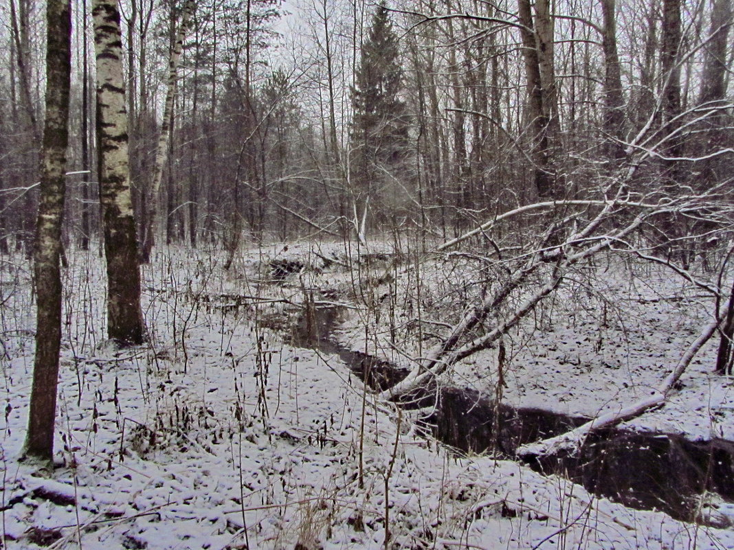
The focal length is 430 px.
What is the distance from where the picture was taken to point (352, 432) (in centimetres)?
400

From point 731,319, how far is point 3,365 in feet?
27.8

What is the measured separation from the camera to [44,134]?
2625mm

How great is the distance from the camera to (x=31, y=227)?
47.6 feet

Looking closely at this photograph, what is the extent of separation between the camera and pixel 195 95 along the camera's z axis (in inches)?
738

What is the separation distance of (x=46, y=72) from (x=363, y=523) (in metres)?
3.45

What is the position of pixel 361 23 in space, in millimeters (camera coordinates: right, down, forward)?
(-231, -11307, 19078)

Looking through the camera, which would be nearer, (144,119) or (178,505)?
(178,505)

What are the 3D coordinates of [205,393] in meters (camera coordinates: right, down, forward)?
(-1.63, 1.20, 4.32)

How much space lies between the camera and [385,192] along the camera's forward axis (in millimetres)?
17250

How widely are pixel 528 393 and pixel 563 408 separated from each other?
1.74ft

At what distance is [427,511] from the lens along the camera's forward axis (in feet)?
9.89

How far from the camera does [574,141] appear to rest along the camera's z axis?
7340 millimetres

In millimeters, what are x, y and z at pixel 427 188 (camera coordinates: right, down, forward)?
(2176, -3133, 15398)

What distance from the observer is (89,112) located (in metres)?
22.9

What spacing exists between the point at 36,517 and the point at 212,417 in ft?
5.06

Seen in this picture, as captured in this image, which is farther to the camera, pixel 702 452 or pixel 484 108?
pixel 484 108

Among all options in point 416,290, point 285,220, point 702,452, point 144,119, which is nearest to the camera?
point 702,452

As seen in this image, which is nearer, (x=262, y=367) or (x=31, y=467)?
(x=31, y=467)

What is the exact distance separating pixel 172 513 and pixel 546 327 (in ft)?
21.0

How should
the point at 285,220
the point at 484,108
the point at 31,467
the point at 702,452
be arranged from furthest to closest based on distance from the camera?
1. the point at 285,220
2. the point at 484,108
3. the point at 702,452
4. the point at 31,467

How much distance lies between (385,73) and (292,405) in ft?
69.4

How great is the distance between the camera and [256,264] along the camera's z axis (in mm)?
12461
